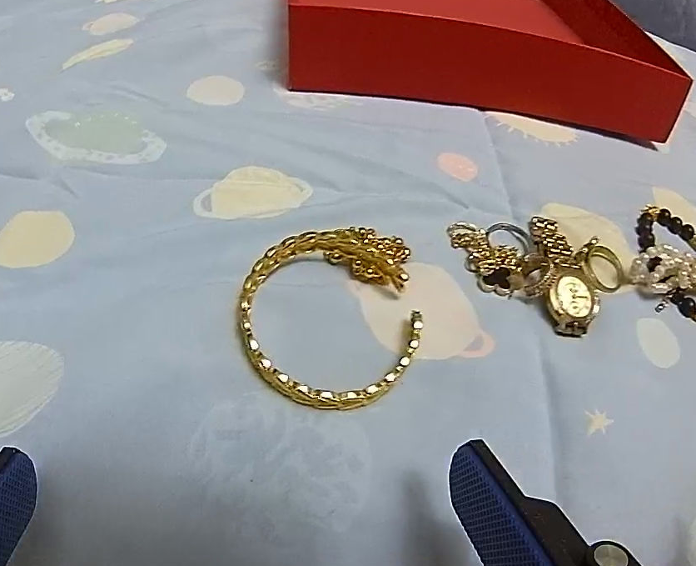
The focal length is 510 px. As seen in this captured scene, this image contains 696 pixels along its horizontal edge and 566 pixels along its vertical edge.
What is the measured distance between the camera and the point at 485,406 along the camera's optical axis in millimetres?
154

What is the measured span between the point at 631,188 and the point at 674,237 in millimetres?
36

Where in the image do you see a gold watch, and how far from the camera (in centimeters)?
(573, 299), 17.9 centimeters

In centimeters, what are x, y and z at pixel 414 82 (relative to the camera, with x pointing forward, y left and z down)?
(25.5, -3.8, -10.3)

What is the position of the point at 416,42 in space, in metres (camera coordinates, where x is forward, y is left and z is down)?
(0.236, -0.038, -0.118)

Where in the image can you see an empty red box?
(477, 20)

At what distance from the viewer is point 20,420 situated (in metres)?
0.125

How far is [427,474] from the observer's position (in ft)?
0.451

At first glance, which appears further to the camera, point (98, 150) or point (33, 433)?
point (98, 150)

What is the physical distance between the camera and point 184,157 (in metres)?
0.210

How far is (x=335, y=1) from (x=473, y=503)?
1.180 feet

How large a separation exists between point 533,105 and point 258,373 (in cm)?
21.5

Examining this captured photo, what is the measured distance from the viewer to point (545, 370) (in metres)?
0.165

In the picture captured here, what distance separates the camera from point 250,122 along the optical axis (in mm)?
233

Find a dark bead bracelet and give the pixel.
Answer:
(686, 306)

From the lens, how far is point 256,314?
0.163 m

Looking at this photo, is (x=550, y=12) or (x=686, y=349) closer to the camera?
(x=686, y=349)

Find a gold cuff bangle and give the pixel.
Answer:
(327, 324)

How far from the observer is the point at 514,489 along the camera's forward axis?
9.3 centimetres

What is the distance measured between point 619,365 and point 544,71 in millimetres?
159

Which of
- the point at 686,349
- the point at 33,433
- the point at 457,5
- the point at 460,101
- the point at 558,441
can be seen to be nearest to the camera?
the point at 33,433
